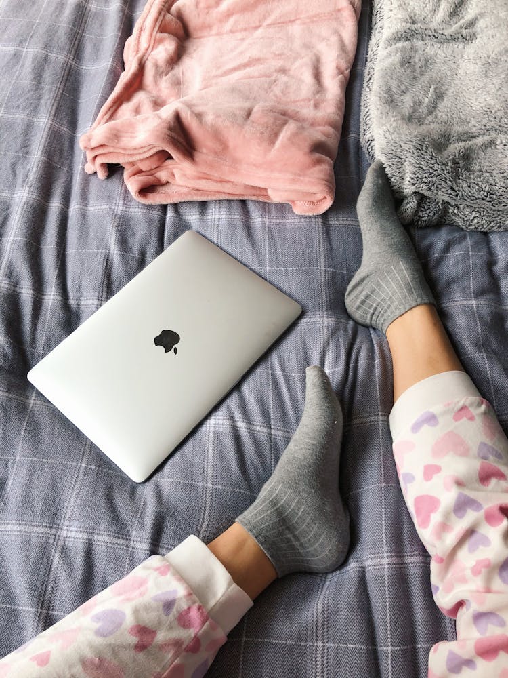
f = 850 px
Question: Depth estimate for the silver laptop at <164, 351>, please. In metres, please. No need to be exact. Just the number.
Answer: 1.05

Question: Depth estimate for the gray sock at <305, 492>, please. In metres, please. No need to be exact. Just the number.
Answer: 0.98

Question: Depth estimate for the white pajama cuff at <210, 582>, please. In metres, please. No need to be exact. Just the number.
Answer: 0.90

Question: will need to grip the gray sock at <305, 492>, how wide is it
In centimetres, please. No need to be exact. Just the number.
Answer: 9

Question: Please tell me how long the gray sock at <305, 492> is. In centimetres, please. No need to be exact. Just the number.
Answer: 23

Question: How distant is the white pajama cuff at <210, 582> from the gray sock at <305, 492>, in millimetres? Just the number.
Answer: 156

